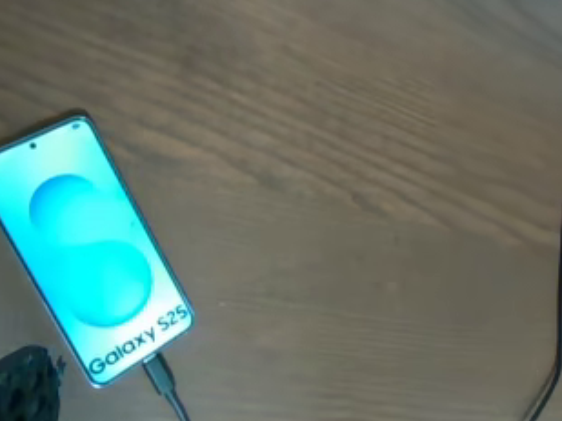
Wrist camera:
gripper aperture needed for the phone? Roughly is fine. Best guess: 0.07 m.
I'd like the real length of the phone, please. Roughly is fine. About 0.14 m, I think.
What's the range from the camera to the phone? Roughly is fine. Its depth is about 0.33 m.
